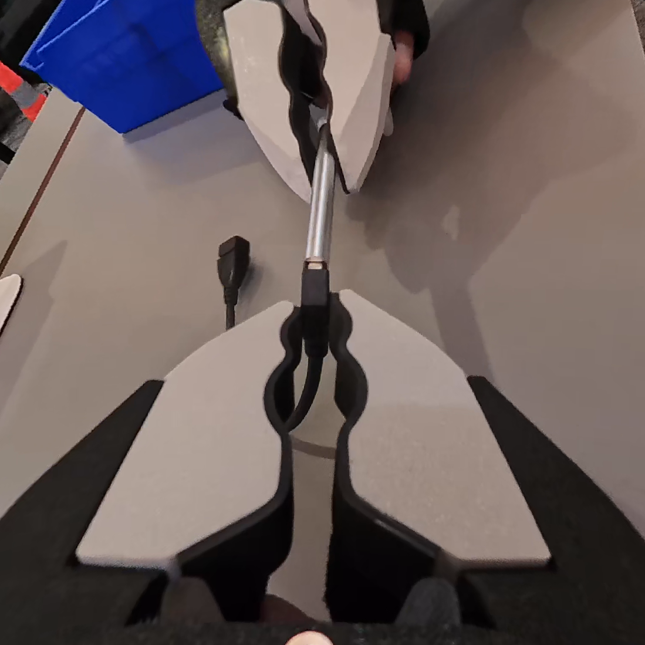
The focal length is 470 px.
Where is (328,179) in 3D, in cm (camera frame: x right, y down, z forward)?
(0.2, -5.2, 17.4)

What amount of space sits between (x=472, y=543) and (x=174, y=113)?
0.499 meters

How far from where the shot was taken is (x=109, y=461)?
76mm

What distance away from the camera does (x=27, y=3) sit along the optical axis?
2.405m

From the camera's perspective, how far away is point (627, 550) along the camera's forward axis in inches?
2.51

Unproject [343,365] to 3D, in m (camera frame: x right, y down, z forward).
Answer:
(0.004, 0.009, 0.101)

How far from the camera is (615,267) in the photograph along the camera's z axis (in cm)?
17.9

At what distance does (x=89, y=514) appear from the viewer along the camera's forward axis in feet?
0.220

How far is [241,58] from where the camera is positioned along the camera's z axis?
0.200 meters

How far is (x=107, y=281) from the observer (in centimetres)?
38.0

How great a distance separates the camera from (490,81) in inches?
10.26

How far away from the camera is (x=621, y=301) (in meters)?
0.172

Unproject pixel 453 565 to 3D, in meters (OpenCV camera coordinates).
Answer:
(0.017, 0.032, 0.062)

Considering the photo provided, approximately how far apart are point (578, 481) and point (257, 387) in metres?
0.057
